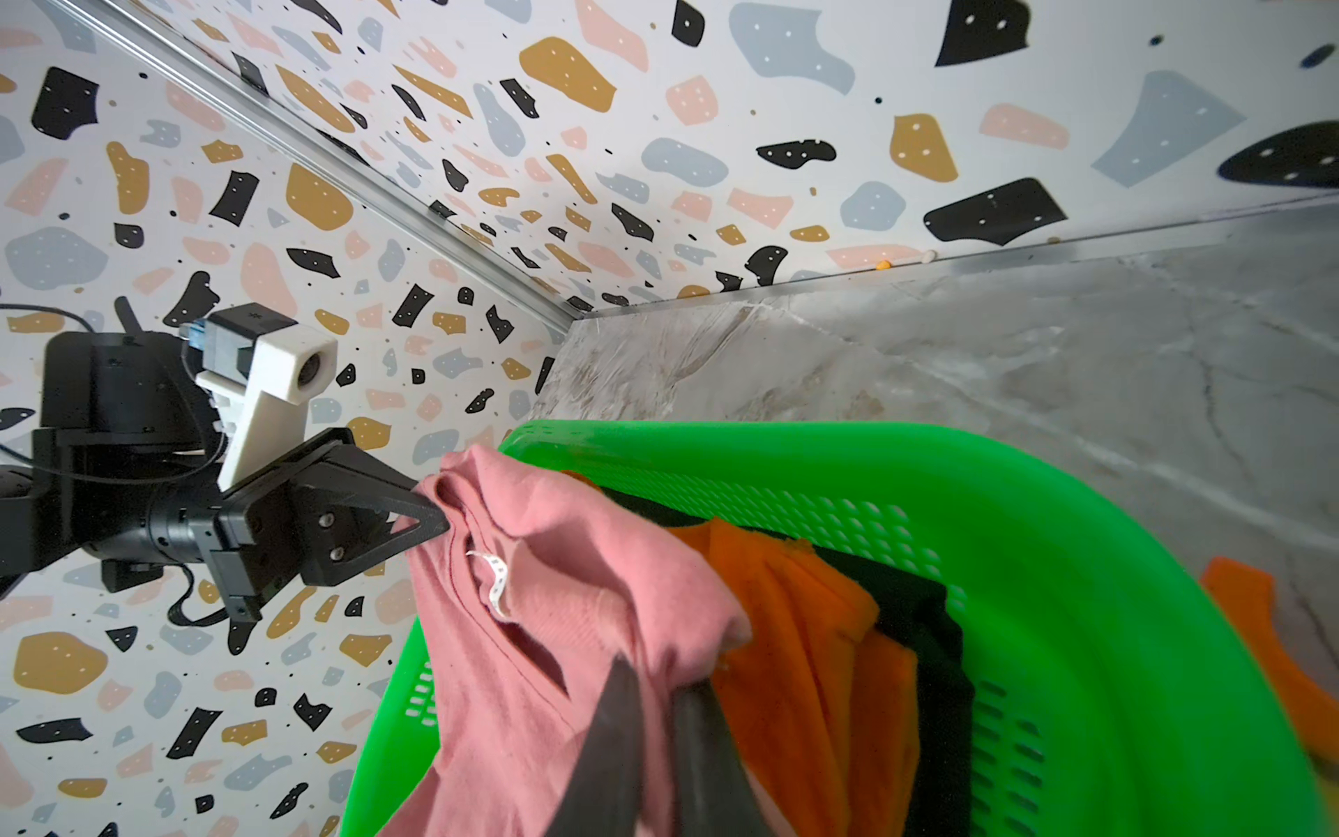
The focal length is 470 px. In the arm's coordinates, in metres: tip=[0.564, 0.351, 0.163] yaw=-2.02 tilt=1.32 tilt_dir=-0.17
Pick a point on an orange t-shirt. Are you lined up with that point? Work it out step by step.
Orange t-shirt: at (820, 681)
Where the gripper would land if lowered straight down: (888, 749)
Error right in the image ≈ -0.004 m
Error up in the image ≈ 0.013 m
Image right, in the arm's axes = (cos(yaw), sin(yaw)) = (cos(-2.02), sin(-2.02)) = (-0.434, -0.901)
Image up, in the arm's axes = (-sin(yaw), cos(yaw)) = (0.901, -0.434)
Move = error right · image right + error up · image up = -0.004 · (-0.434, -0.901) + 0.013 · (0.901, -0.434) = (0.013, -0.002) m
Goal = tip + move = (0.564, 0.351) + (0.013, -0.002) = (0.577, 0.349) m
Distance to move = √(0.013² + (-0.002)²) = 0.013 m
Lined up (within 0.02 m)? 0.013 < 0.02, so yes
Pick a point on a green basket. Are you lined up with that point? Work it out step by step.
Green basket: at (978, 513)
Where the gripper would land if lowered straight down: (888, 749)
Error right in the image ≈ 0.057 m
Error up in the image ≈ 0.032 m
Image right, in the arm's axes = (cos(yaw), sin(yaw)) = (cos(-2.02), sin(-2.02)) = (-0.434, -0.901)
Image up, in the arm's axes = (-sin(yaw), cos(yaw)) = (0.901, -0.434)
Move = error right · image right + error up · image up = 0.057 · (-0.434, -0.901) + 0.032 · (0.901, -0.434) = (0.004, -0.065) m
Goal = tip + move = (0.564, 0.351) + (0.004, -0.065) = (0.568, 0.286) m
Distance to move = √(0.004² + (-0.065)²) = 0.065 m
Lined up (within 0.02 m)? 0.065 ≥ 0.02, so no
